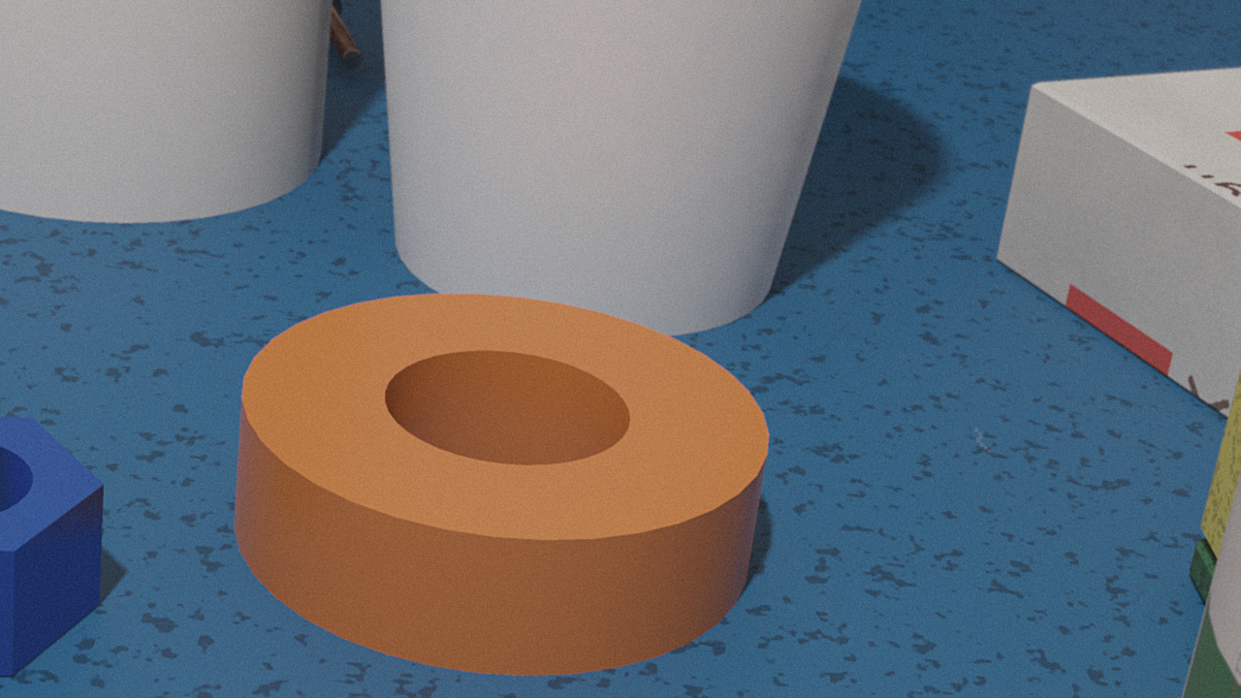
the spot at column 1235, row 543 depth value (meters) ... 0.22
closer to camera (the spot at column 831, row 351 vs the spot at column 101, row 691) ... spot at column 101, row 691
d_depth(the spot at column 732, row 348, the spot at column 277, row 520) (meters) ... 0.09
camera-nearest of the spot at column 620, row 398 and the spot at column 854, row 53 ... spot at column 620, row 398
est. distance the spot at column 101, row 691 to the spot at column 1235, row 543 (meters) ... 0.13
